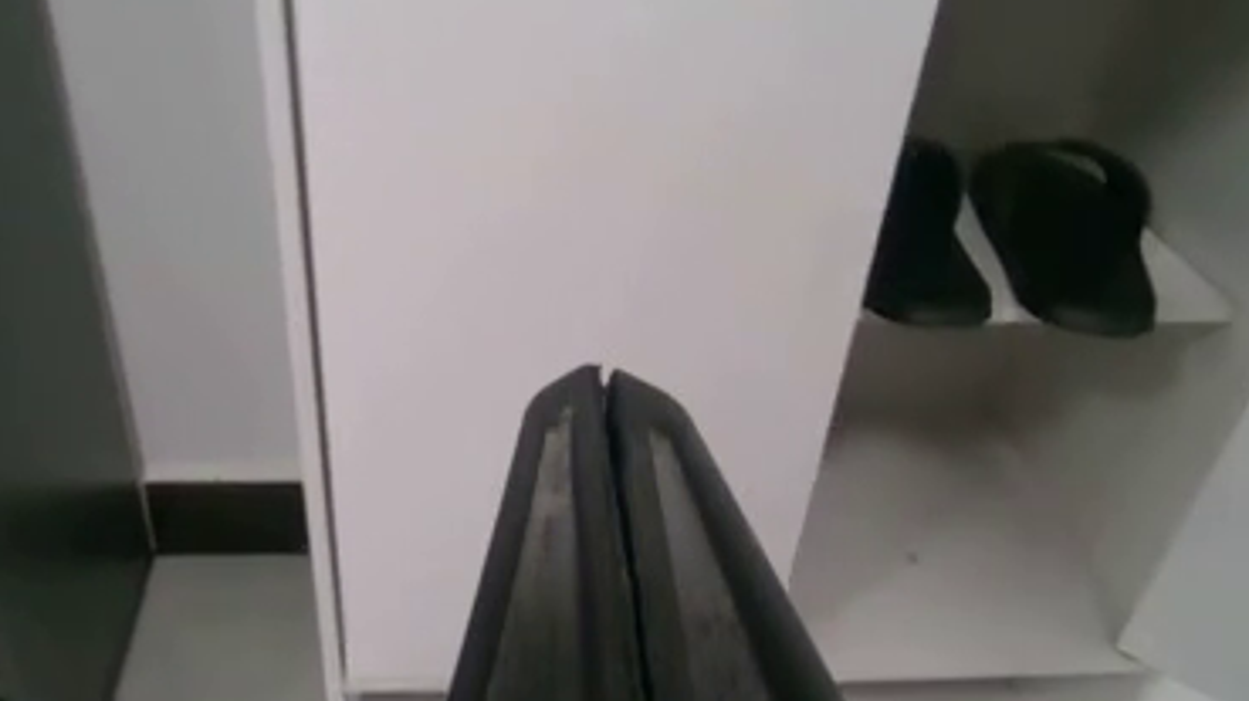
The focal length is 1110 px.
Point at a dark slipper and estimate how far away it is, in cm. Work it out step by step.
Pixel: (1054, 191)
Edge pixels: (992, 244), (1141, 235)
Size in the image = √((1141 - 992)² + (244 - 235)²) = 149 px
Physical size ≈ 8.4 cm
Depth = focal length · physical size / size in the image = 1110 · 8.4 / 149 = 62.6 cm
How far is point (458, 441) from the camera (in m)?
0.579
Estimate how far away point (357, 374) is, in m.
0.545
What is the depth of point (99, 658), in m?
0.811
